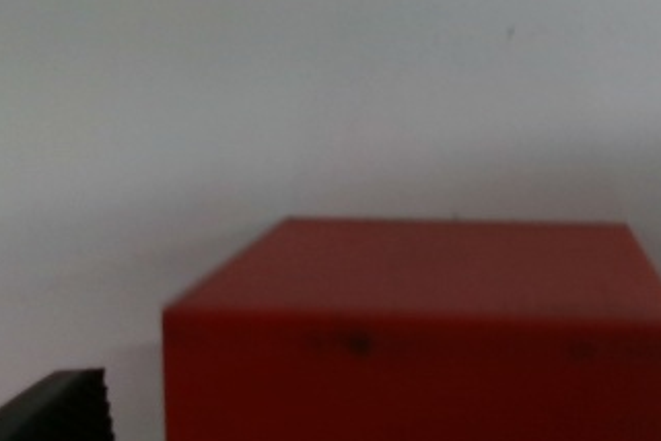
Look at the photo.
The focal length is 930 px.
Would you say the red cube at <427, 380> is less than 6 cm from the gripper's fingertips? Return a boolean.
true
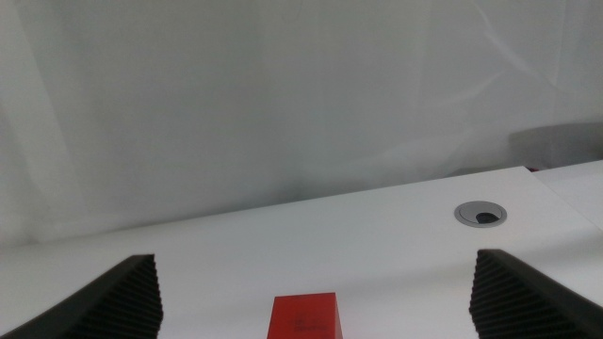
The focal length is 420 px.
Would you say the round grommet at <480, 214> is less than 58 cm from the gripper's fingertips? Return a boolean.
true
